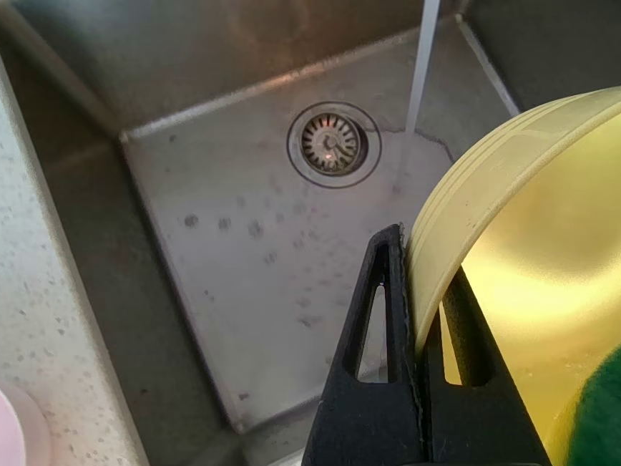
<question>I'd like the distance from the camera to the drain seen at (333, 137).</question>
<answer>0.580 m</answer>
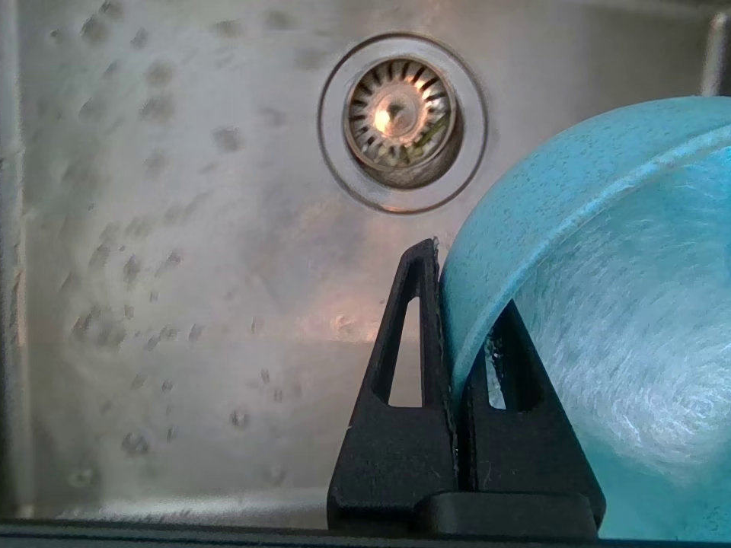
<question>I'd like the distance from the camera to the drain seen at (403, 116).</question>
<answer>0.329 m</answer>
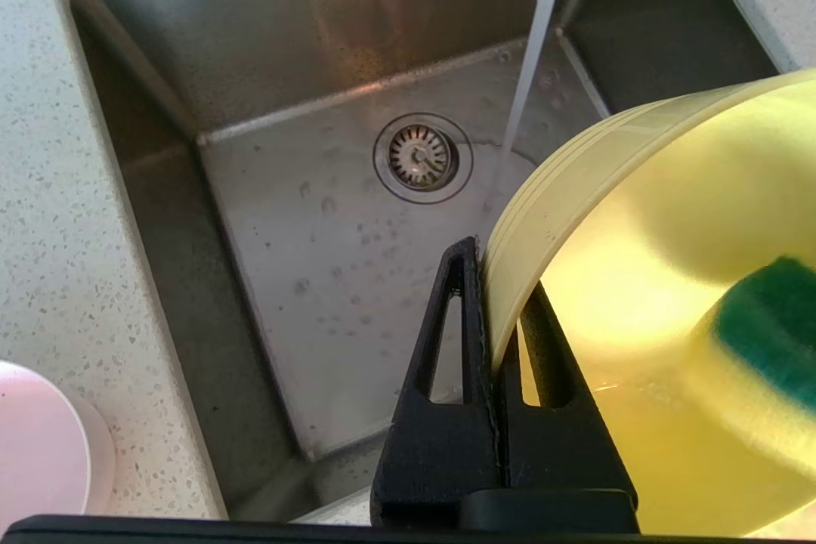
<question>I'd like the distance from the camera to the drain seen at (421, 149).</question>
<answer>0.578 m</answer>
